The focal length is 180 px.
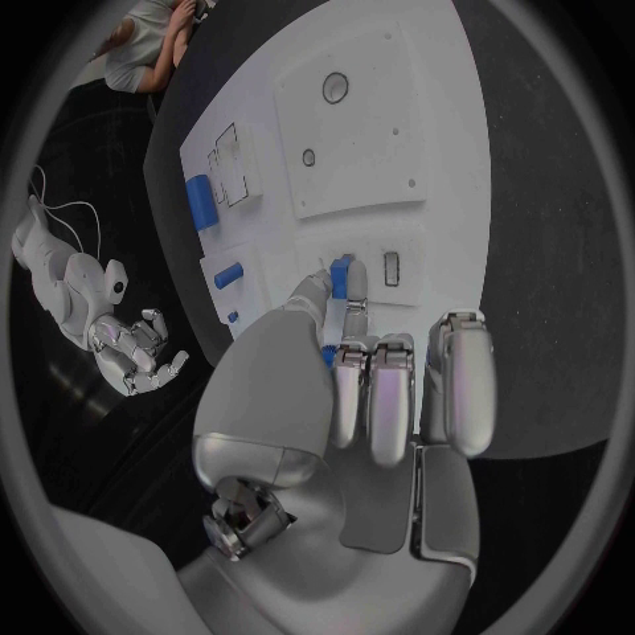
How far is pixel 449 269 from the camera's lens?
0.386 ft

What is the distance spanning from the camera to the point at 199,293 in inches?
14.05

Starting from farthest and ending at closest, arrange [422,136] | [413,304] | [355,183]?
[413,304]
[355,183]
[422,136]

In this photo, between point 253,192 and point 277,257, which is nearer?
point 253,192

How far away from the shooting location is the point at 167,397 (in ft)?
3.154

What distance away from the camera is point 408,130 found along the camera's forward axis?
0.282 ft

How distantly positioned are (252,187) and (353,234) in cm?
11.0

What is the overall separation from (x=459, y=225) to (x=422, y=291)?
5.1cm

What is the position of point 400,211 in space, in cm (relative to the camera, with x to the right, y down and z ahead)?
(6.0, -6.6, 11.9)

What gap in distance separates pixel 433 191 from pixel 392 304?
0.084 m

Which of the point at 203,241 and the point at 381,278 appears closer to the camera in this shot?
the point at 381,278

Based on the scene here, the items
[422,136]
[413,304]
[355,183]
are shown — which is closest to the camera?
[422,136]

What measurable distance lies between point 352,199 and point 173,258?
475 mm

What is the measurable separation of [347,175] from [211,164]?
6.99 inches

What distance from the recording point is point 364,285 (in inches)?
5.25

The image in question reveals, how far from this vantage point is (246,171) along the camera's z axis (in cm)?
14.7

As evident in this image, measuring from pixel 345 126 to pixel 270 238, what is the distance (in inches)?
4.82

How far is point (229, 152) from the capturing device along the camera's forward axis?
6.17 inches

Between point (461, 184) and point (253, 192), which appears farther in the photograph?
point (253, 192)

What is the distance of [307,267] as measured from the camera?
6.90 inches

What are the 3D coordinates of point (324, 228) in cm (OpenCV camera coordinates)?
(0.4, -6.6, 15.5)

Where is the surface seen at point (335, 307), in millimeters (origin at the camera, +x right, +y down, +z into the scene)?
(15, -10, 190)

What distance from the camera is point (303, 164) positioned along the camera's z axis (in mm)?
130
